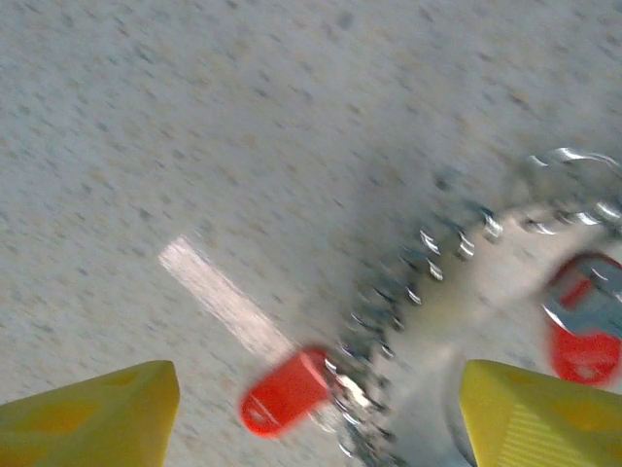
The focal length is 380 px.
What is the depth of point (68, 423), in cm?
7.2
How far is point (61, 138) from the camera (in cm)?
15.5
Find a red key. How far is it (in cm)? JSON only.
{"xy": [284, 392], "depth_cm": 15.2}
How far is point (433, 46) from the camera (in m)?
0.125
